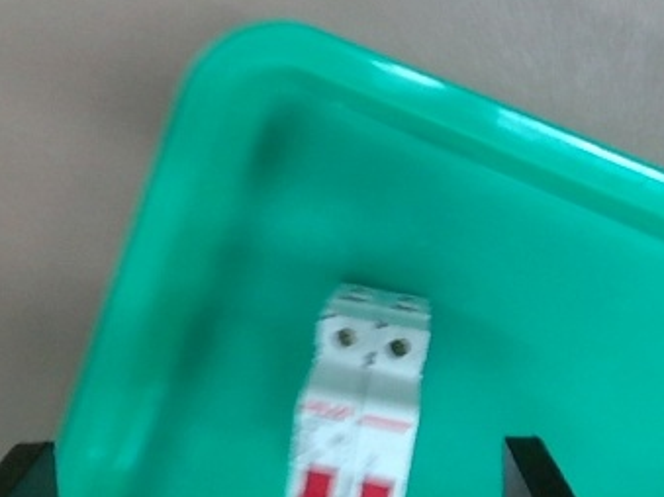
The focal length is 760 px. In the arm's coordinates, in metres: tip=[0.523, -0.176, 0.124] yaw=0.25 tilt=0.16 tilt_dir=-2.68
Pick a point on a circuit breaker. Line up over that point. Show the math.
Circuit breaker: at (357, 411)
Spot straight below the gripper: (333, 322)
Gap right in the picture: about 0.010 m
Gap up in the picture: about -0.020 m
Picture right, in the arm's axes = (cos(yaw), sin(yaw)) = (cos(0.25), sin(0.25)) = (0.969, 0.247)
Picture up, in the arm's axes = (-sin(yaw), cos(yaw)) = (-0.247, 0.969)
Move = gap right * picture right + gap up * picture up = 0.010 * (0.969, 0.247) + (-0.020) * (-0.247, 0.969) = (0.015, -0.017) m
New position = tip + move = (0.523, -0.176) + (0.015, -0.017) = (0.538, -0.193) m
Distance to move = sqrt(0.015^2 + (-0.017)^2) = 0.023 m
Lined up already (within 0.02 m)? 0.023 >= 0.02, so no
